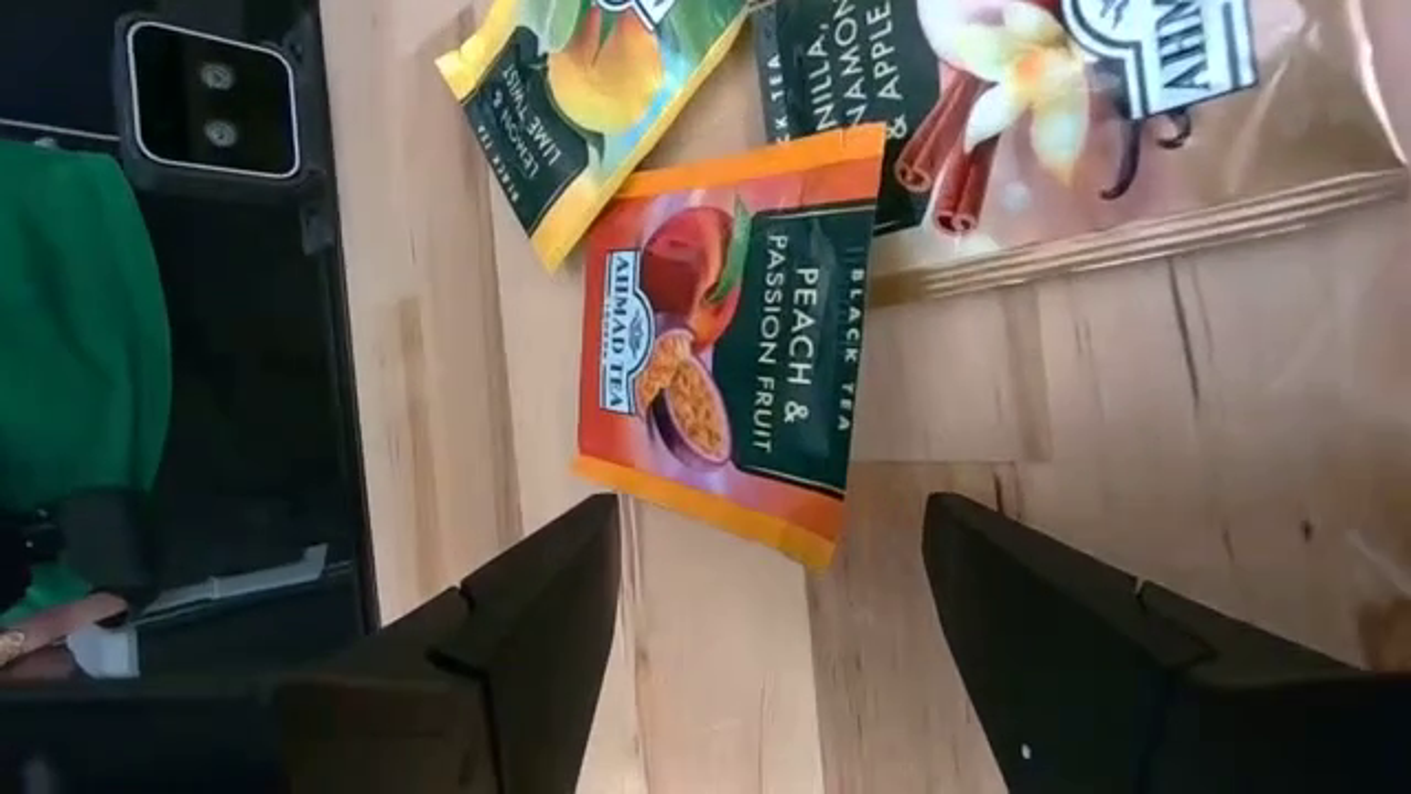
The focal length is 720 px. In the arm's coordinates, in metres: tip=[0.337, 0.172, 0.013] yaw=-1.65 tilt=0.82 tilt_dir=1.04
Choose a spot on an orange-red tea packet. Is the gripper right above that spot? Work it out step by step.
Orange-red tea packet: at (728, 239)
Spot straight below the gripper: (792, 519)
Error right in the image ≈ -0.016 m
Error up in the image ≈ 0.045 m
Image right, in the arm's axes = (cos(yaw), sin(yaw)) = (cos(-1.65), sin(-1.65)) = (-0.079, -0.997)
Image up, in the arm's axes = (-sin(yaw), cos(yaw)) = (0.997, -0.079)
Move = error right * image right + error up * image up = -0.016 * (-0.079, -0.997) + 0.045 * (0.997, -0.079) = (0.046, 0.012) m
New position = tip + move = (0.337, 0.172) + (0.046, 0.012) = (0.383, 0.184) m
Distance to move = sqrt(0.046^2 + 0.012^2) = 0.048 m
Lined up (within 0.02 m)? 0.048 >= 0.02, so no
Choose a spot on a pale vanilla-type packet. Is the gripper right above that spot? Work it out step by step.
Pale vanilla-type packet: at (1125, 131)
Spot straight below the gripper: (792, 519)
Error right in the image ≈ 0.043 m
Error up in the image ≈ 0.051 m
Image right, in the arm's axes = (cos(yaw), sin(yaw)) = (cos(-1.65), sin(-1.65)) = (-0.079, -0.997)
Image up, in the arm's axes = (-sin(yaw), cos(yaw)) = (0.997, -0.079)
Move = error right * image right + error up * image up = 0.043 * (-0.079, -0.997) + 0.051 * (0.997, -0.079) = (0.047, -0.047) m
New position = tip + move = (0.337, 0.172) + (0.047, -0.047) = (0.384, 0.125) m
Distance to move = sqrt(0.047^2 + (-0.047)^2) = 0.066 m
Lined up (within 0.02 m)? 0.066 >= 0.02, so no
